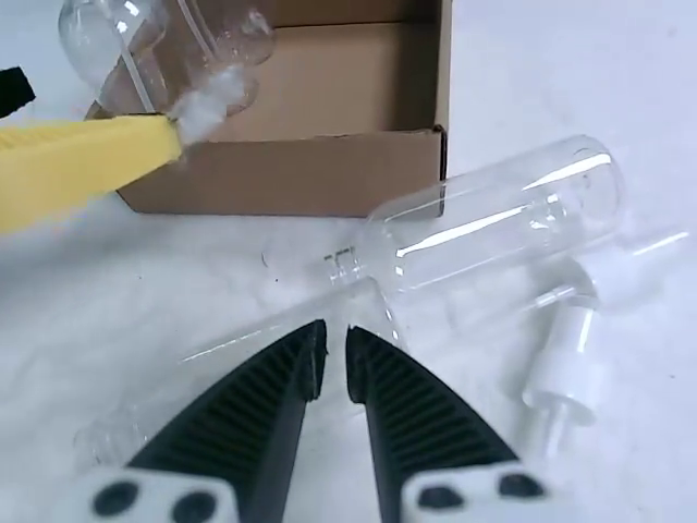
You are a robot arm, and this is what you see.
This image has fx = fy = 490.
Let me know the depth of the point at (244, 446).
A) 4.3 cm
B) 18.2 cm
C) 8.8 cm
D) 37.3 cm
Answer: C
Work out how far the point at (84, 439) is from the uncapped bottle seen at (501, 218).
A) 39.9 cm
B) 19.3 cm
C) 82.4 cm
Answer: B
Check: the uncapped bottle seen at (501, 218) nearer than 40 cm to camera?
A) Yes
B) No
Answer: A
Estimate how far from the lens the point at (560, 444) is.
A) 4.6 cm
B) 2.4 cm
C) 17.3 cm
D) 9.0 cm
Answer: C
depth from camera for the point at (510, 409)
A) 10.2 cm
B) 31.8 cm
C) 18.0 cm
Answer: C
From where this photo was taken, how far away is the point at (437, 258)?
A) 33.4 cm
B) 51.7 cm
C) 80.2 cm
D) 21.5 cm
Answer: D
